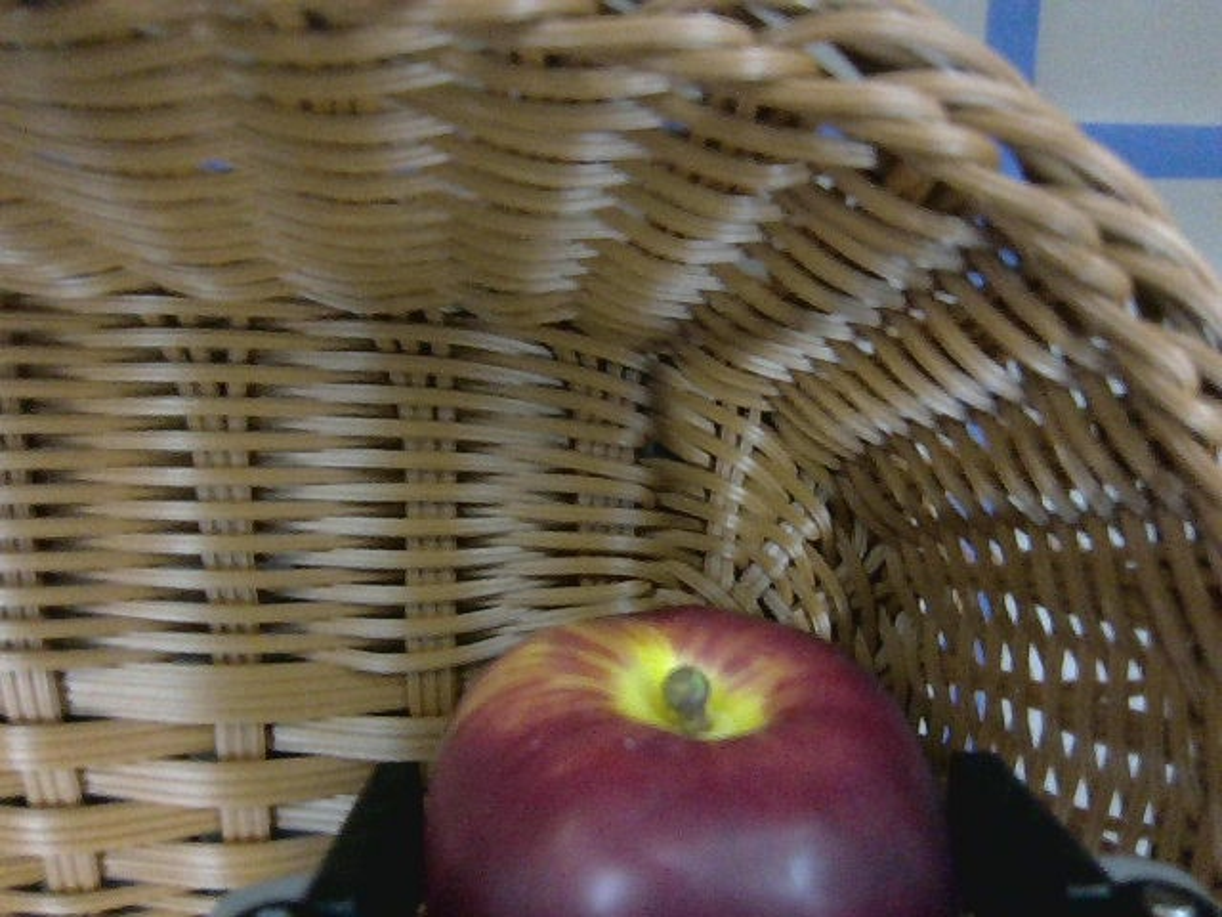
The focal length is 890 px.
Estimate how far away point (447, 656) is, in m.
0.16
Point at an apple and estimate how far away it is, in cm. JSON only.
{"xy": [669, 763], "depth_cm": 11.7}
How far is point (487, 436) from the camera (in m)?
0.15
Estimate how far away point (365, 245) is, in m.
0.13
